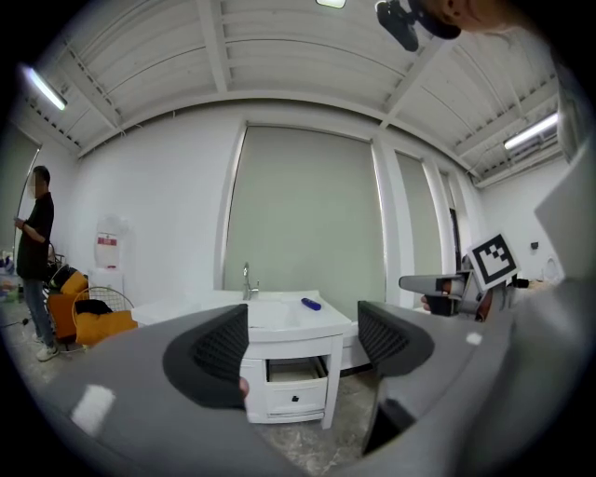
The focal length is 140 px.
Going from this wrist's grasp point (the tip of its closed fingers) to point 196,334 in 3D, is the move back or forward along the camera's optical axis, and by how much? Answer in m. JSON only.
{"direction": "back", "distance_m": 0.067}

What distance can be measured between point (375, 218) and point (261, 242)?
3.784 feet

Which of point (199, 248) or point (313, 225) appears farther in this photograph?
point (313, 225)

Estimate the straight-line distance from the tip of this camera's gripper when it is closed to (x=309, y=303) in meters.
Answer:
0.759

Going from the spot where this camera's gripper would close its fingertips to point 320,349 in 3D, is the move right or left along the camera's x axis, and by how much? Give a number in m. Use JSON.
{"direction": "right", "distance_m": 0.080}

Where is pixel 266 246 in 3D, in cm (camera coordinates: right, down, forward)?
(-27.8, 7.9, 113.9)

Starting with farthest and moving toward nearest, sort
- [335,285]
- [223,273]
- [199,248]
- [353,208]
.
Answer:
[353,208] > [335,285] > [223,273] > [199,248]

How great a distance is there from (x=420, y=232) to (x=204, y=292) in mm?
2256

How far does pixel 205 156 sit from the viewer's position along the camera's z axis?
3.329ft

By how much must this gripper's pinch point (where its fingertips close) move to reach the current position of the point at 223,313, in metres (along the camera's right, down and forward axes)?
(-0.051, -0.010, -0.042)

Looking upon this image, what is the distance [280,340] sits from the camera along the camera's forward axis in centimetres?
48.3

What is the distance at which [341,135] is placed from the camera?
1.476 m

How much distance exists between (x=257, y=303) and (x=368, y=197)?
4.640 ft

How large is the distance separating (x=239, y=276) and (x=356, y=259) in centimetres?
102.8

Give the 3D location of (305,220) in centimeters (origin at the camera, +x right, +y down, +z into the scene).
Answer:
(4.8, -14.7, 123.0)

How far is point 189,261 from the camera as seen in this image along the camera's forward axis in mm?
868

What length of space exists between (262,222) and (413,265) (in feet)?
4.926

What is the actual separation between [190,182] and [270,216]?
0.761 metres

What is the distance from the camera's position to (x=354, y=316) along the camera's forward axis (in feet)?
3.734

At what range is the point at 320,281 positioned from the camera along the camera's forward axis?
3.780 feet

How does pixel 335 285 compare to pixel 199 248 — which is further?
pixel 335 285

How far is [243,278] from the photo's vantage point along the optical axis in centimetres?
106.5

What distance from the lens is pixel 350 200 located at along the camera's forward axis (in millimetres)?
1337

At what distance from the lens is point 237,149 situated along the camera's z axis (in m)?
1.189

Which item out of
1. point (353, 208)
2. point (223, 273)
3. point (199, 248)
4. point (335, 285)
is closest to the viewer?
point (199, 248)

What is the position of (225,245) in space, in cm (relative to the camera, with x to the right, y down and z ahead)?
(-61.9, 7.2, 108.2)

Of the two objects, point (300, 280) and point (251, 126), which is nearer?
point (300, 280)
